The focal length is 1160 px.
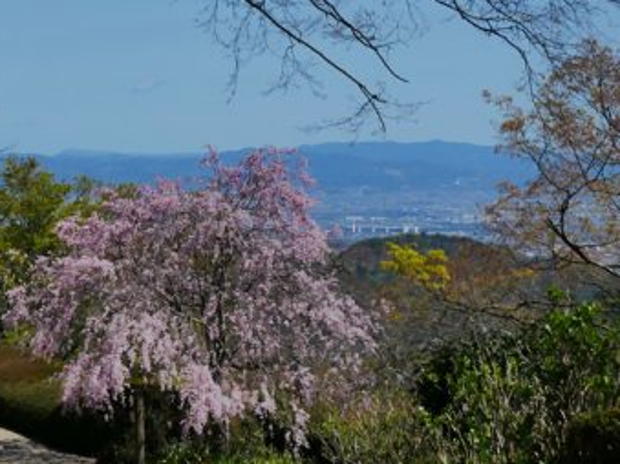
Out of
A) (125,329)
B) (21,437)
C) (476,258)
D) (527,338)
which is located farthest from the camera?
(476,258)

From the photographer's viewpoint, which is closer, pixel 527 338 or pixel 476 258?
pixel 527 338

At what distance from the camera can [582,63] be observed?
55.6ft

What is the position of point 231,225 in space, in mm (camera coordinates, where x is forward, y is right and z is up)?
(15645, -1059, 85)

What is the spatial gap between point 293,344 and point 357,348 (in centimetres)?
109

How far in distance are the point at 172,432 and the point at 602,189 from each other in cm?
731

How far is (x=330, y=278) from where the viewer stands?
639 inches

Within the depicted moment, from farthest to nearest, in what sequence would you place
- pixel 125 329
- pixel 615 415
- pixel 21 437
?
pixel 21 437 > pixel 125 329 > pixel 615 415

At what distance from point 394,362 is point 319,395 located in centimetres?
170

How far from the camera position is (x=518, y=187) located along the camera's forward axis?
19.6 meters

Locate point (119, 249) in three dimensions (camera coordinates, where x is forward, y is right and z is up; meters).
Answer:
(15.60, -2.57, -0.24)

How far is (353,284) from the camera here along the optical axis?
1840 cm

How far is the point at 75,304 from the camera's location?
15340 millimetres

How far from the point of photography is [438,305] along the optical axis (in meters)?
18.7

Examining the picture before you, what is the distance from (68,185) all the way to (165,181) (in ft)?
41.2

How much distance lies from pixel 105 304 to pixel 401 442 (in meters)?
6.51

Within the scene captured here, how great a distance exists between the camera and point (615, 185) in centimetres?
1798

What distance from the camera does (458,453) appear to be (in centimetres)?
888

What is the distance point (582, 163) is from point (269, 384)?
5.98m

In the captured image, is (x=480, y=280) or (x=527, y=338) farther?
(x=480, y=280)

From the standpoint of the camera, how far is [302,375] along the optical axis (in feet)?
51.2

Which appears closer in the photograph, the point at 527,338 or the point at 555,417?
the point at 555,417

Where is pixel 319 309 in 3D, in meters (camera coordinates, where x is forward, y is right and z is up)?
(15.80, 0.11, -1.04)
